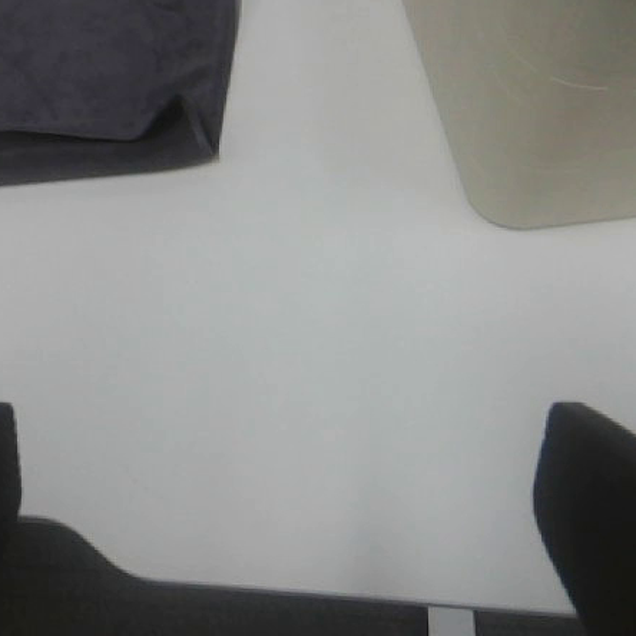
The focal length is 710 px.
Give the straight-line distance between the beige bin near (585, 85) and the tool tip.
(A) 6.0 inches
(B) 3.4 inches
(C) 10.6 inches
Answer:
C
